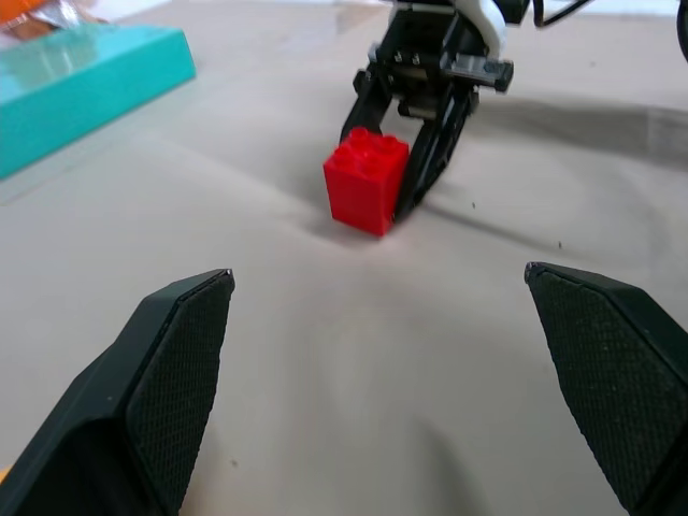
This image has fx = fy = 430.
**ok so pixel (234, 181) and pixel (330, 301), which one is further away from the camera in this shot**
pixel (234, 181)

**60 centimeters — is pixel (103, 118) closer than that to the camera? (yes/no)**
yes

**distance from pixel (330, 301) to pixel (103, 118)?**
about 30.3 centimeters

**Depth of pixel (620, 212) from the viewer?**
about 21.7 centimeters

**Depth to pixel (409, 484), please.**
about 13.0 centimeters

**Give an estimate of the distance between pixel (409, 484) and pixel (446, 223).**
about 13.3 centimeters

